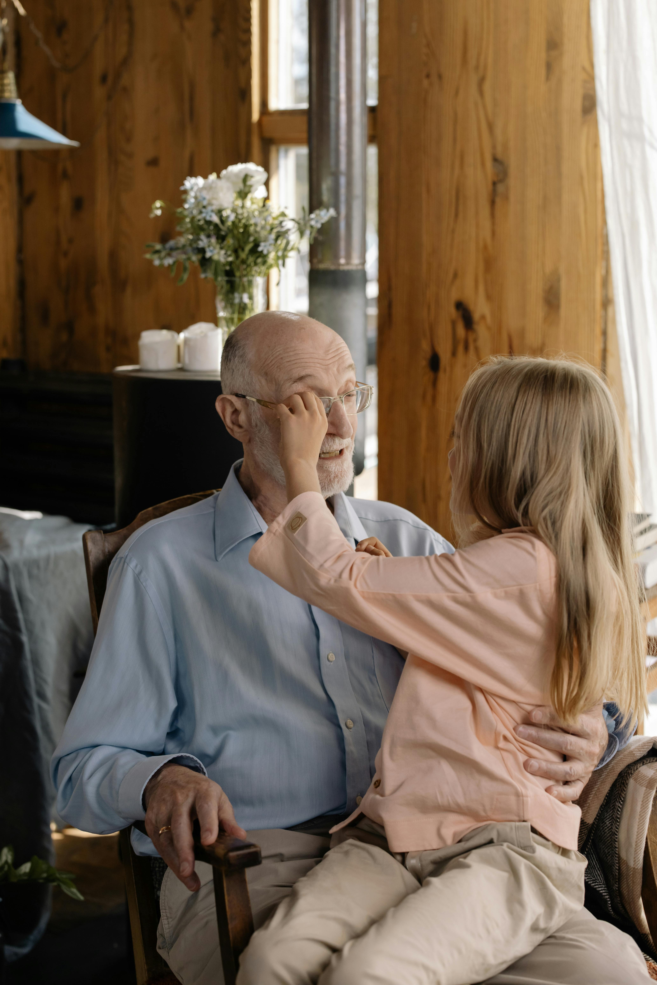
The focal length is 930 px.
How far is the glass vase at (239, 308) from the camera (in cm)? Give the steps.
Endpoints: (224, 277), (224, 341)
True span ≈ 18.5 cm
Span in the image = 341 − 277 = 64 px
Depth = focal length × true span ÷ span in the image = 930 × 18.5 ÷ 64 = 268.8 cm
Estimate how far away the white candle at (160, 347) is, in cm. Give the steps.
Endpoints: (158, 329), (158, 369)
True span ≈ 11.8 cm
Span in the image = 369 − 329 = 40 px
Depth = focal length × true span ÷ span in the image = 930 × 11.8 ÷ 40 = 274.4 cm
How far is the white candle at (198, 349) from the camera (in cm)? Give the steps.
Endpoints: (201, 322), (201, 370)
True span ≈ 14.0 cm
Span in the image = 370 − 322 = 48 px
Depth = focal length × true span ÷ span in the image = 930 × 14.0 ÷ 48 = 271.2 cm
